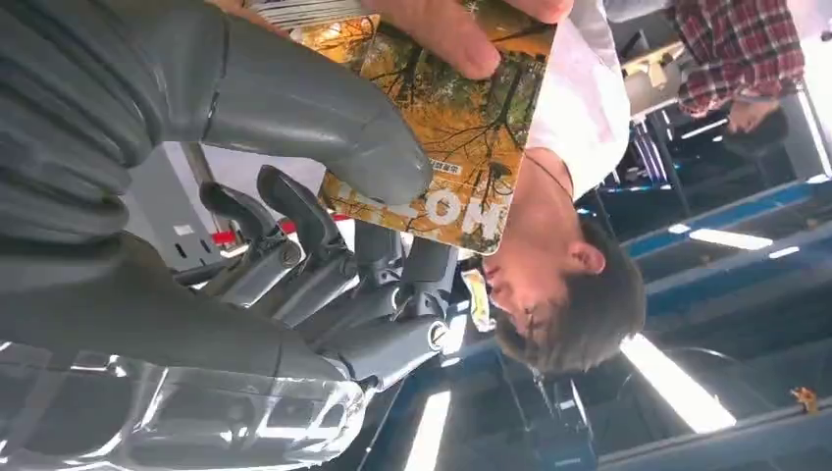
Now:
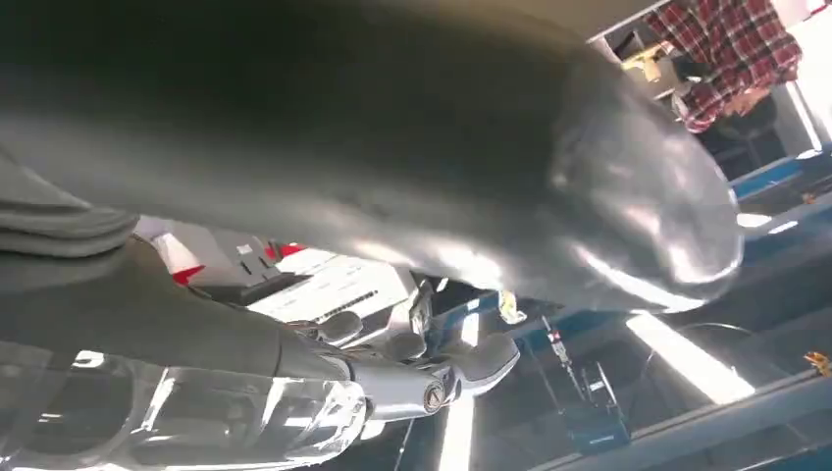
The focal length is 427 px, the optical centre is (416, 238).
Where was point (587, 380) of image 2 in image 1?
[558, 397]
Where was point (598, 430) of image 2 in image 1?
[566, 451]
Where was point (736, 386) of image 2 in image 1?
[717, 416]
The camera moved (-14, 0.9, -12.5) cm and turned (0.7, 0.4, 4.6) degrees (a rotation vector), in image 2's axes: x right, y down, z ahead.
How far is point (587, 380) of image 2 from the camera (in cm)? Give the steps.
Same point in image 1: (558, 397)
Lens distortion: small
With the camera's turn undone = (558, 397) rotated by (-0.7, -0.4, -4.6) degrees = (568, 391)
Parallax in x = 568 - 587 = -19 px
Pixels from centre = 568 - 416 = 152 px
Depth = (focal length × move right - pixels from centre × move ahead) / parallax = (427 × (-14) - 152 × (-12.5)) / (-19) = (-5978 - (-1900)) / (-19) = -4078 / (-19) = 214.6 cm
